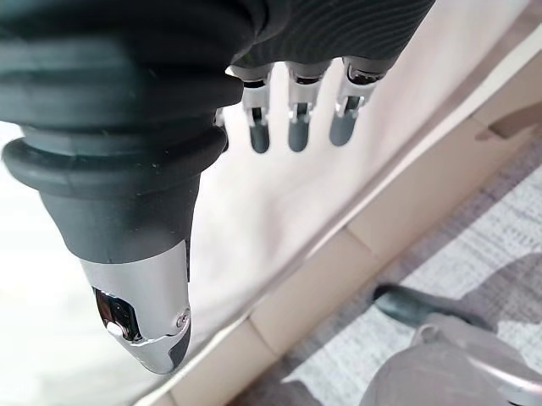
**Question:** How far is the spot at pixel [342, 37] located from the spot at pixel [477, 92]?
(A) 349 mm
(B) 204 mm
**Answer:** A

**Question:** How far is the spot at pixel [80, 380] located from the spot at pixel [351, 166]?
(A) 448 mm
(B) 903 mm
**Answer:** A

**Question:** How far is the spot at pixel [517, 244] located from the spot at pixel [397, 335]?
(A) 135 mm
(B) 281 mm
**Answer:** B

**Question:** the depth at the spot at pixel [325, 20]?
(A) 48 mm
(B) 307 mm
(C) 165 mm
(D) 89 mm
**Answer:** D

